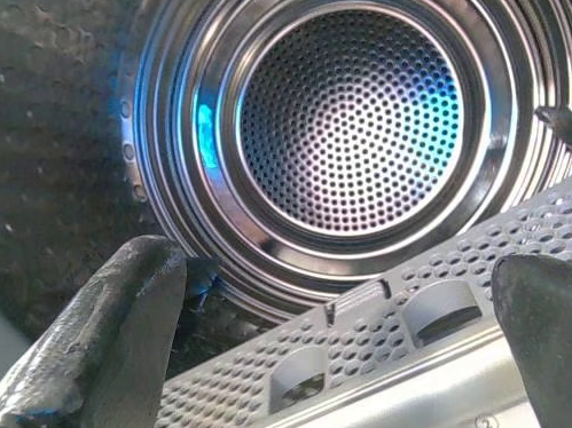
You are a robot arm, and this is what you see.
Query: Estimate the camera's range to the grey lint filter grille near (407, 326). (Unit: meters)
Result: 0.184 m or so.
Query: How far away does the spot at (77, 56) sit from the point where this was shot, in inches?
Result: It's 21.3 in away.
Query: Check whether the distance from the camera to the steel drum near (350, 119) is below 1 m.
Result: Yes
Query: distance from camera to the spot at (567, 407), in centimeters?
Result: 7.4 cm.
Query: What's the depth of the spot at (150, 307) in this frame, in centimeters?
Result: Roughly 7.8 cm from the viewpoint.
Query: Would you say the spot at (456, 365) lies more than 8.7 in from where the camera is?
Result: No
